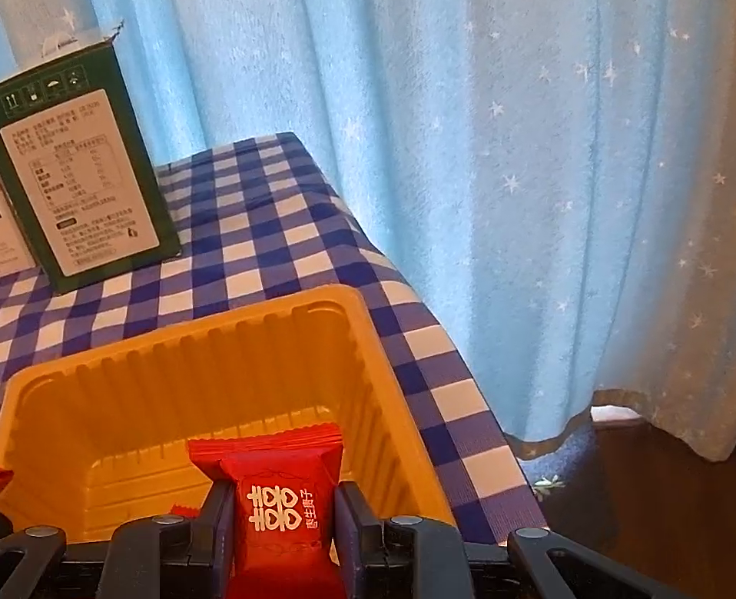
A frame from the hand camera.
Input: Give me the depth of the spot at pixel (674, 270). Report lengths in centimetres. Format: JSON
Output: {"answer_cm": 96.6}
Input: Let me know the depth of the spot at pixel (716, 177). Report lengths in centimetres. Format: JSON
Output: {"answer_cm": 84.0}
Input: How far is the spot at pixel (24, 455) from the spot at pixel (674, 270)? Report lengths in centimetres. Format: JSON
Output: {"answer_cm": 104.4}
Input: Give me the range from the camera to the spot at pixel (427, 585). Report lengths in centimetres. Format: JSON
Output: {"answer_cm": 7.3}
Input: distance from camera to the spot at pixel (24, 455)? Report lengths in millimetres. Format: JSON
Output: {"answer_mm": 263}
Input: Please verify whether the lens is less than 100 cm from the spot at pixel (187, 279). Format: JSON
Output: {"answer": true}
